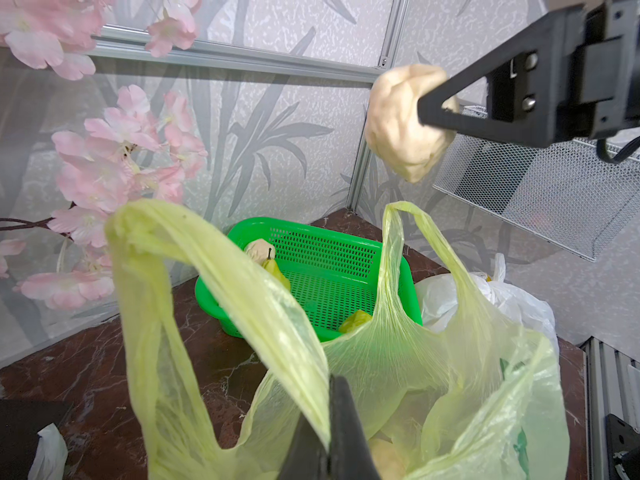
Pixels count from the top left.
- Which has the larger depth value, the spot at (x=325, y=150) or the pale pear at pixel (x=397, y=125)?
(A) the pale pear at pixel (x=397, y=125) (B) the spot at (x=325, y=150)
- B
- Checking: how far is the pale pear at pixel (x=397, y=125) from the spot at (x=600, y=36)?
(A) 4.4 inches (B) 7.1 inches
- A
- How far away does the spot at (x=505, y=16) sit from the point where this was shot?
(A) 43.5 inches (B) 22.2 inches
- B
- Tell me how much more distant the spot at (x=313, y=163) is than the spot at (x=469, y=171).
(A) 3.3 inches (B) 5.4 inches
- B
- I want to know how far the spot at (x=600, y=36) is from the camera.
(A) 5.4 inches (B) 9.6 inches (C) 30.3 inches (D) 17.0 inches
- A
